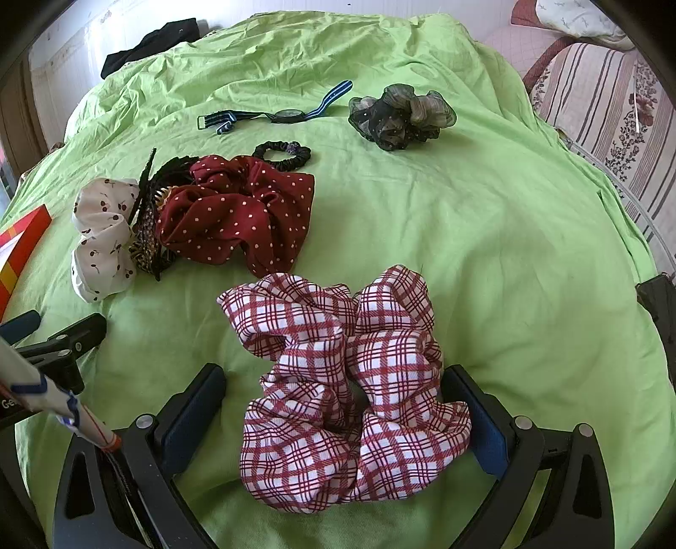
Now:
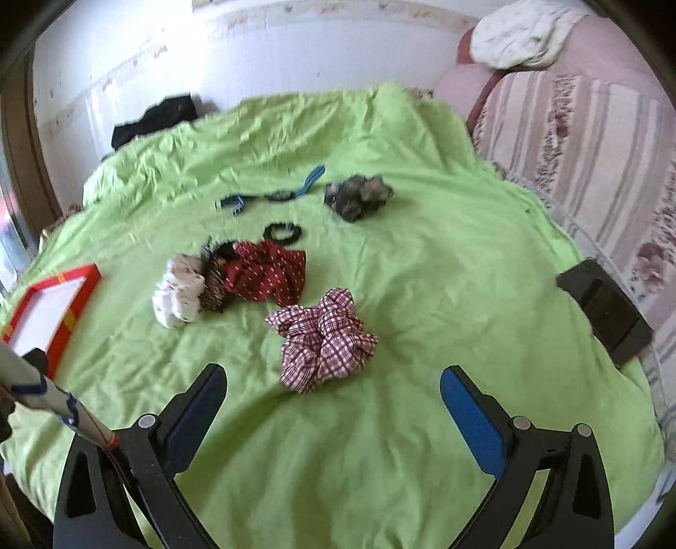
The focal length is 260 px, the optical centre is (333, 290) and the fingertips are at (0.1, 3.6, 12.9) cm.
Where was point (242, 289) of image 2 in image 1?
[182, 240]
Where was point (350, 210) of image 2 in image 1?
[390, 130]
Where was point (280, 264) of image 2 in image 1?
[264, 196]
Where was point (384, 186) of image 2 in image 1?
[445, 107]
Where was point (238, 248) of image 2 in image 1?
[194, 165]
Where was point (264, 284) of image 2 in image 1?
[225, 232]
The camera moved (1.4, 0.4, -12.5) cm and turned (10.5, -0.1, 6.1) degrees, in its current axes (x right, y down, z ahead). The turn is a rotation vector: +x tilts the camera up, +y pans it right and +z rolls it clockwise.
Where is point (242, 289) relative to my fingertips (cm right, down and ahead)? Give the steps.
Match in image 1: (182, 240)
Lens distortion: too large to triangulate
Depth ~ 23.5 cm
Right of the camera ~ -8.6 cm
Down from the camera ~ 0.0 cm
From the fingertips = (right, down, depth) - fingertips = (-8.6, 0.0, 23.5) - (0.1, 3.6, 12.9) = (-8.7, -3.6, 10.6) cm
Between the fingers? no
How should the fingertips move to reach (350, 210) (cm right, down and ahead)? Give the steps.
Match in image 1: (390, 130)
Lens distortion: too large to triangulate
Depth ~ 33.5 cm
Right of the camera ~ 2.2 cm
Down from the camera ~ -10.7 cm
From the fingertips = (right, down, depth) - fingertips = (2.2, -10.7, 33.5) - (0.1, 3.6, 12.9) = (2.1, -14.3, 20.6) cm
Between the fingers? no
